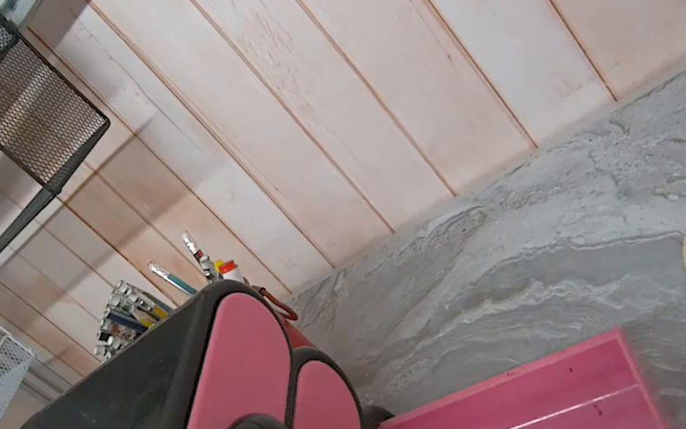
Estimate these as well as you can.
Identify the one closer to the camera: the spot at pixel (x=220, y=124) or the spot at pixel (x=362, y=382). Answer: spot at pixel (x=362, y=382)
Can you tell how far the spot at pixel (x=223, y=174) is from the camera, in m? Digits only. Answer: 0.599
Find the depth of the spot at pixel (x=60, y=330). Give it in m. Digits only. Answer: 0.764
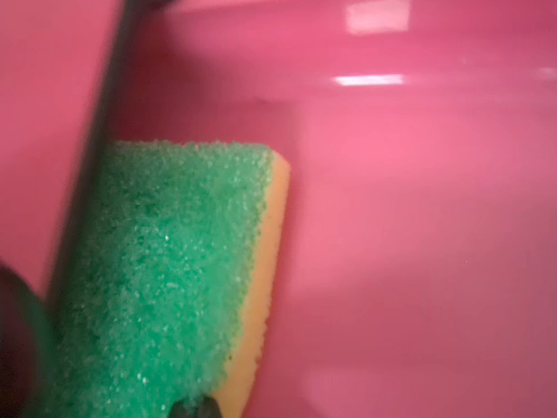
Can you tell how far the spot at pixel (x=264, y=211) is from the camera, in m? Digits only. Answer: 0.100
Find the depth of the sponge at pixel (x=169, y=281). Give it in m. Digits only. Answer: 0.098
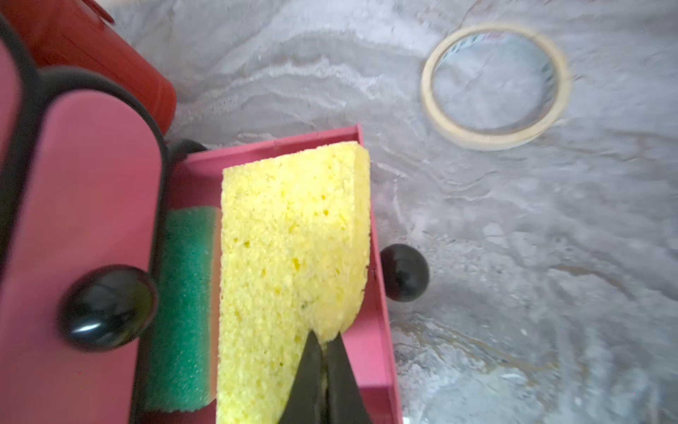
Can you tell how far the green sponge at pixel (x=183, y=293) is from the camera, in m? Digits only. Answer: 0.150
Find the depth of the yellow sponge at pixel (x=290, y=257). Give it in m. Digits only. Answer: 0.099
